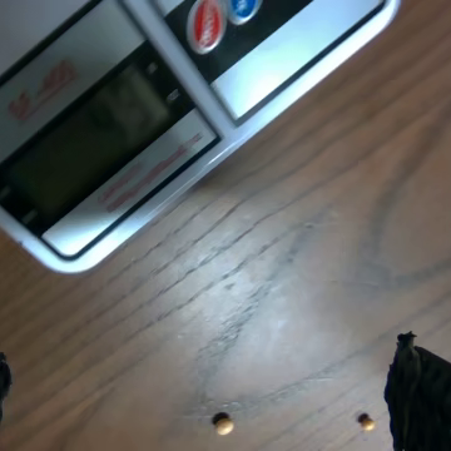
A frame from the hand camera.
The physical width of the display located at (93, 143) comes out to 2 centimeters.
